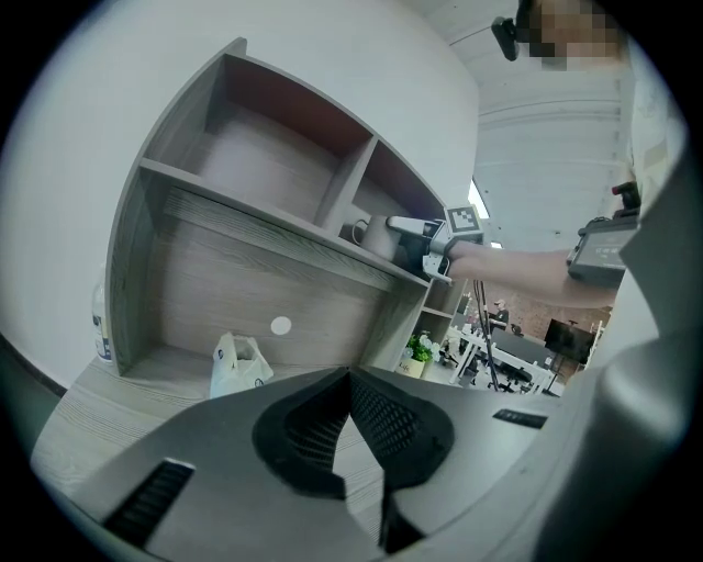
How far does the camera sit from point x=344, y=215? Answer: Approx. 0.259 m
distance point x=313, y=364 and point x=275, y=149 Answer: Approx. 0.564 m
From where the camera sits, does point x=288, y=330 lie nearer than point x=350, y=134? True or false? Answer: False
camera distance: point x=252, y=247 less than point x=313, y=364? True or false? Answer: True
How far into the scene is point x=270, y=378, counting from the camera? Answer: Approx. 0.335 m
